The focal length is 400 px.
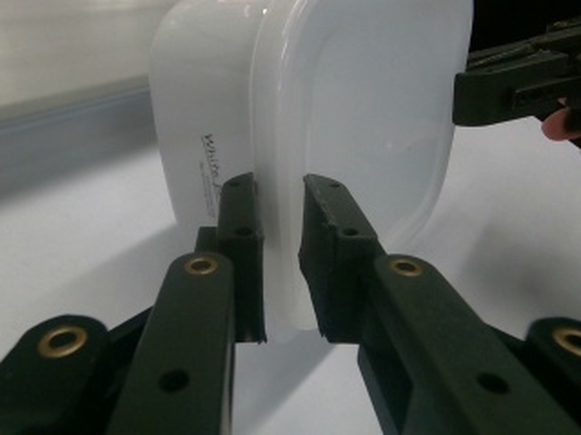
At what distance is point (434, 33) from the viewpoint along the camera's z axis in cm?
15.1

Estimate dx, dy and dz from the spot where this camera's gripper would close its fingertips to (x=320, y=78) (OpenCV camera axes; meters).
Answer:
(0.009, -0.042, 0.002)

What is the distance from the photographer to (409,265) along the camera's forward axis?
0.078 m

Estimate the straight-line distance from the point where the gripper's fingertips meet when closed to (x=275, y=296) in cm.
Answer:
2.2

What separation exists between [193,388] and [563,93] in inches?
7.24

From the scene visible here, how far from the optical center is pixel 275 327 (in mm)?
123

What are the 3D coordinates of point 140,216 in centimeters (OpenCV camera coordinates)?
(-7.4, 0.0, 18.9)

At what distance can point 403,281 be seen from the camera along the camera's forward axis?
7.3 cm

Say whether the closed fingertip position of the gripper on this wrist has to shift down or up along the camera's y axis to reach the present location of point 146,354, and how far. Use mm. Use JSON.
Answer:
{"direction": "down", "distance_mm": 17}

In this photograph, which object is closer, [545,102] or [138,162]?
[545,102]

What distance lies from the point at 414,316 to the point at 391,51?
0.348ft

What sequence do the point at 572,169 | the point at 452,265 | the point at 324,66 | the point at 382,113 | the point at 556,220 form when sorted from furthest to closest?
the point at 572,169
the point at 556,220
the point at 452,265
the point at 382,113
the point at 324,66

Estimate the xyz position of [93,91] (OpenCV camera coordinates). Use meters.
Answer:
(-0.109, -0.070, 0.208)

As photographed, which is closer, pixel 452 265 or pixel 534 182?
pixel 452 265

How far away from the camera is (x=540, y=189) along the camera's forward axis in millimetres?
374

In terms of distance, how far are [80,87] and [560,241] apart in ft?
1.189

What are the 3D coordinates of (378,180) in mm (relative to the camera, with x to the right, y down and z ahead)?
(37, -16, 170)

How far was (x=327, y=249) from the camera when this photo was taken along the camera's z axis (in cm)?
8.6

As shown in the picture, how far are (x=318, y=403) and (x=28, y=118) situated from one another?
19.8 cm

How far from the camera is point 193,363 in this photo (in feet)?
0.171

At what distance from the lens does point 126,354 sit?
0.065 m

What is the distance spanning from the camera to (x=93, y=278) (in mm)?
162

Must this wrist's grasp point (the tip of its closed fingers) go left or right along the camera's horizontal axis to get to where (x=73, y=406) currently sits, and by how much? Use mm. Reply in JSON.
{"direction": "left", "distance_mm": 27}

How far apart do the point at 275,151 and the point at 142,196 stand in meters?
0.118

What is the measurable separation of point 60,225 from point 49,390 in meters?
0.142

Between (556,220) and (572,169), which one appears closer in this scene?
(556,220)

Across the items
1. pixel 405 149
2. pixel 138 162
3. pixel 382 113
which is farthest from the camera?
pixel 138 162
